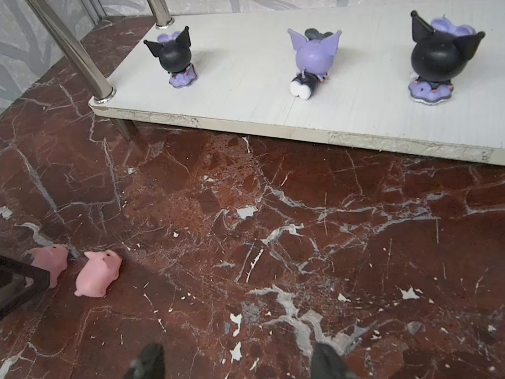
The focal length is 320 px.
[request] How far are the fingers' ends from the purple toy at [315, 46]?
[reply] approx. 26.5 cm
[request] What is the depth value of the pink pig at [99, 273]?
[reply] approx. 30.2 cm
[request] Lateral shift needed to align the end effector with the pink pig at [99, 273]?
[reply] left 13.0 cm
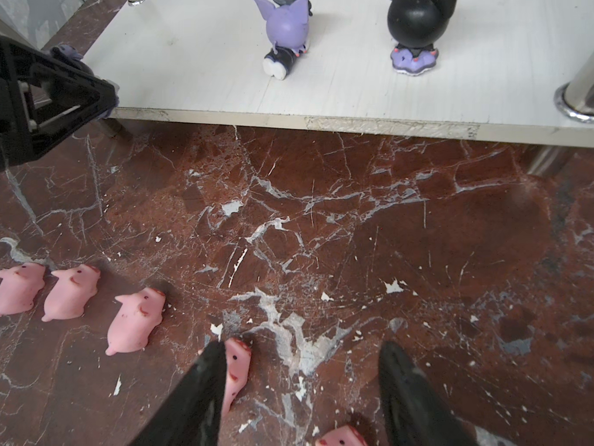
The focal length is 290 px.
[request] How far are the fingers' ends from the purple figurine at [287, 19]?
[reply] approx. 21.8 cm
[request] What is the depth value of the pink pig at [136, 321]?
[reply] approx. 22.6 cm
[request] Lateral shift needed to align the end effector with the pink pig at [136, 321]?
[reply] left 12.7 cm
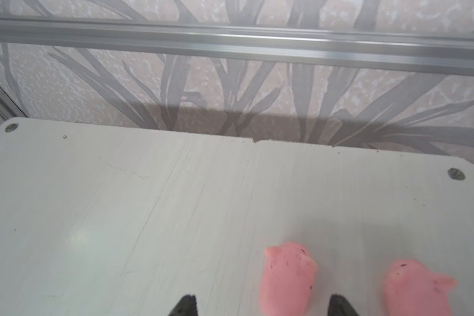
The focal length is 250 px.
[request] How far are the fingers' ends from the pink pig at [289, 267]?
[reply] approx. 5.9 cm
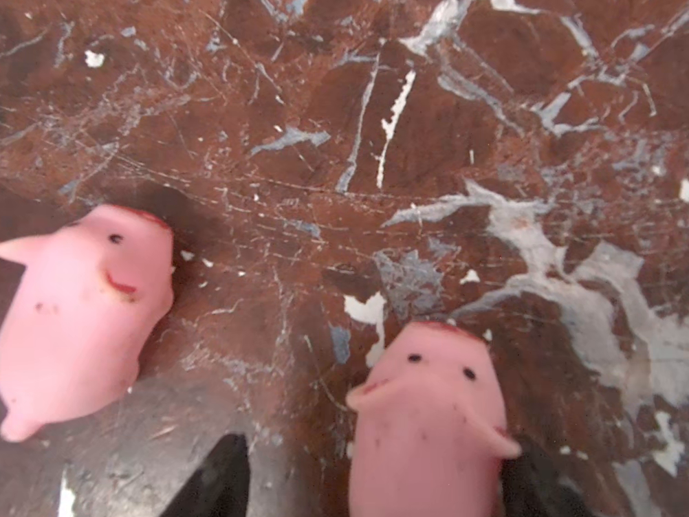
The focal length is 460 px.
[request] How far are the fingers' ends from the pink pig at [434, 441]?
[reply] approx. 1.5 cm
